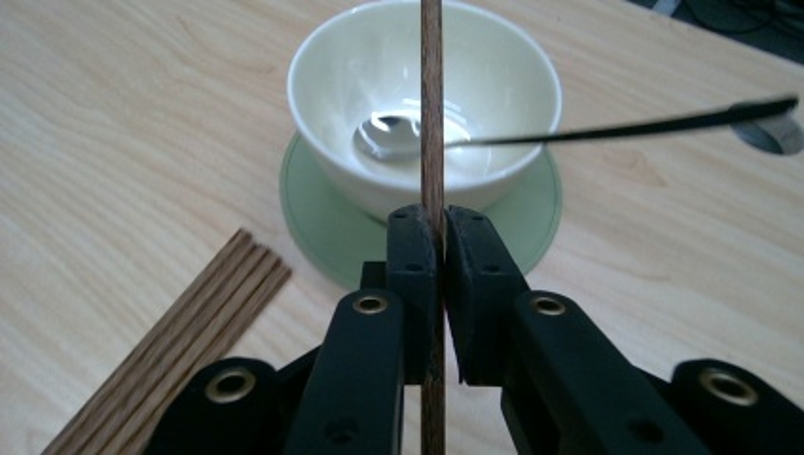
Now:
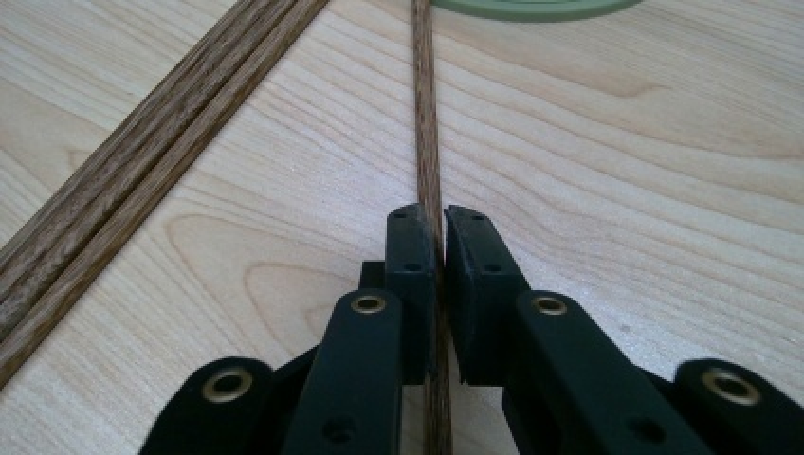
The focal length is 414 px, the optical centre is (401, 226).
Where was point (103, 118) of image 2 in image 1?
[61, 395]
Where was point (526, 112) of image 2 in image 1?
hidden
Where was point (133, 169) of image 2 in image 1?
out of view
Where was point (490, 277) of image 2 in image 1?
on the gripper
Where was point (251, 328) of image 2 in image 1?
out of view
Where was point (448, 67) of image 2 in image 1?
hidden
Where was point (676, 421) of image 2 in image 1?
on the gripper
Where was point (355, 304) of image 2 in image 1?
on the gripper
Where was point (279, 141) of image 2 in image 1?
hidden
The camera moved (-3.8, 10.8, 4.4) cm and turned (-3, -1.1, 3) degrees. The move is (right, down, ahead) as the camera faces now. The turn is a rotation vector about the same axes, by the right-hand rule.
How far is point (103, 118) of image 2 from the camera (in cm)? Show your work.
In image 1: (61, 395)
Lens distortion: small
With the camera's turn undone = (61, 395) rotated by (3, 1.1, -3) degrees = (89, 385)
Shift in y = 385 - 118 = 267 px
Pixels from centre = 385 - 226 = 159 px
Depth = (focal length * move down - pixels from centre * move ahead) / shift = (414 * 10.8 - 159 * 4.4) / 267 = (4471.2 - 699.6) / 267 = 3771.6 / 267 = 14.1 cm
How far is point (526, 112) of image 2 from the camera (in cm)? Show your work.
In image 1: hidden, so can't triangulate
Depth ~ 13.9 cm
